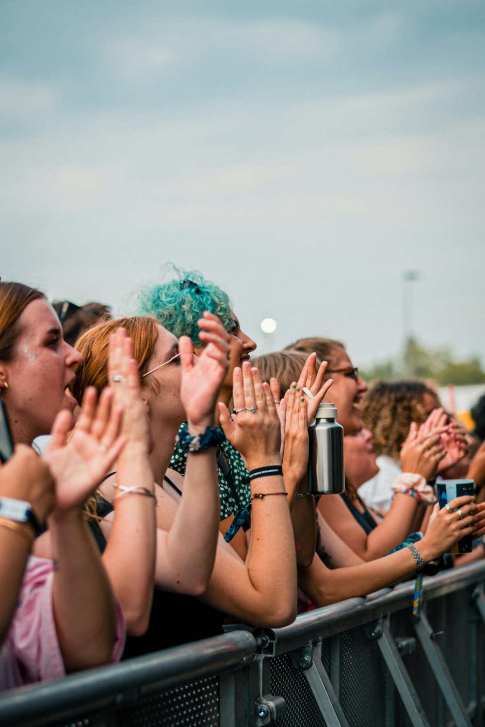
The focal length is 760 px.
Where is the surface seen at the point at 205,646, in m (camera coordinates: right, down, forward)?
(-0.09, 0.72, 1.92)

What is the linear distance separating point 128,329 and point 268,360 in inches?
49.1

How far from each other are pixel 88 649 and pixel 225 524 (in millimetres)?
1161

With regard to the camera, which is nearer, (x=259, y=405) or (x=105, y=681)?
(x=105, y=681)

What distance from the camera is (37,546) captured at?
1773 mm

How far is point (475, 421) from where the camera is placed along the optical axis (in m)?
6.86

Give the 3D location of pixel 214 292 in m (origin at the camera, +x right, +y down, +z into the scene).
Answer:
(-0.12, -0.30, 3.24)

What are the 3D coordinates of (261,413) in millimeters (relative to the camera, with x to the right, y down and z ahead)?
(57, 153, 2309)

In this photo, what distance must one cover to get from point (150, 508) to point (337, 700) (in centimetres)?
130

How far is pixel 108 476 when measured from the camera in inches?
86.9

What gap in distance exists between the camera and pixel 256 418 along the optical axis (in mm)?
2299

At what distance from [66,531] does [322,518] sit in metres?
2.16

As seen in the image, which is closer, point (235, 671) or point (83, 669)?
point (83, 669)

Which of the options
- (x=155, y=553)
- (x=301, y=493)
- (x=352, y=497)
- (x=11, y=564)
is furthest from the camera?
(x=352, y=497)

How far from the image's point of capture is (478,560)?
15.1ft

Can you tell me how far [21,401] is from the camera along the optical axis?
6.79 ft

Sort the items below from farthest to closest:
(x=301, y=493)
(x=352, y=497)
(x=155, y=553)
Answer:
1. (x=352, y=497)
2. (x=301, y=493)
3. (x=155, y=553)

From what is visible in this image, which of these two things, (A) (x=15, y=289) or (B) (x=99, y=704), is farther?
(A) (x=15, y=289)

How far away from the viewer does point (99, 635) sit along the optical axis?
1.58m

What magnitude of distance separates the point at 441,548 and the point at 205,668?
1618 mm

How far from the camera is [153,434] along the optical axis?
2438mm

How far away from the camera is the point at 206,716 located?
6.63ft

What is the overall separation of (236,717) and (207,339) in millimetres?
1058
